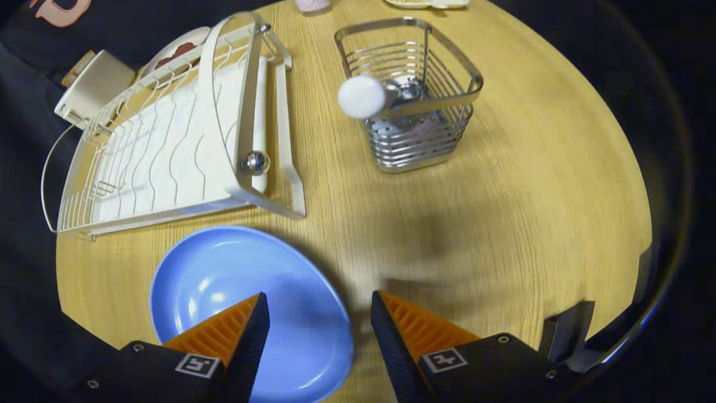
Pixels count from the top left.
[request] Nearer to camera: the spot at pixel <419, 84>, or the blue plate seen at <288, 320>?
[reply] blue plate seen at <288, 320>
[request] Nearer to camera: the round wooden table seen at <510, 215>, or the dish rack seen at <175, 137>?
[reply] round wooden table
[request] Nearer to camera: the spot at pixel <471, 217>, or the spot at pixel <461, 85>?
[reply] spot at pixel <471, 217>
